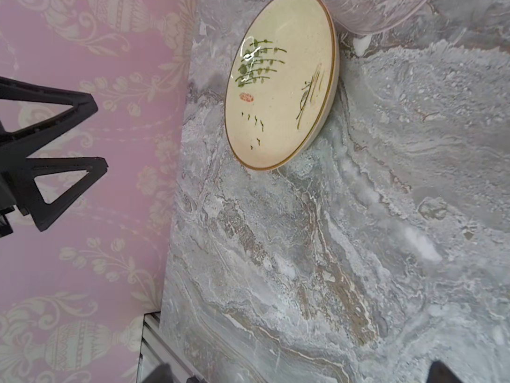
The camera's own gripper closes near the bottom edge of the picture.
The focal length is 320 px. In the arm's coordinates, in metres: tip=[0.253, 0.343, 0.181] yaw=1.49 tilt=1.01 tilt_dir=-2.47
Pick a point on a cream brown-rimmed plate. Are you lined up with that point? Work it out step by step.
Cream brown-rimmed plate: at (283, 75)
Going straight down, the gripper lands at: (482, 318)
Error right in the picture ≈ -0.177 m
Error up in the picture ≈ 0.236 m
Picture right, in the arm's axes = (cos(yaw), sin(yaw)) = (cos(1.49), sin(1.49)) = (0.081, 0.997)
Picture up, in the arm's axes = (-sin(yaw), cos(yaw)) = (-0.997, 0.081)
Move = error right × picture right + error up × picture up = -0.177 × (0.081, 0.997) + 0.236 × (-0.997, 0.081) = (-0.250, -0.157) m
New position = tip + move = (0.253, 0.343) + (-0.250, -0.157) = (0.003, 0.186) m
Distance to move = √((-0.250)² + (-0.157)²) = 0.295 m
Lined up (within 0.02 m)? 0.295 ≥ 0.02, so no
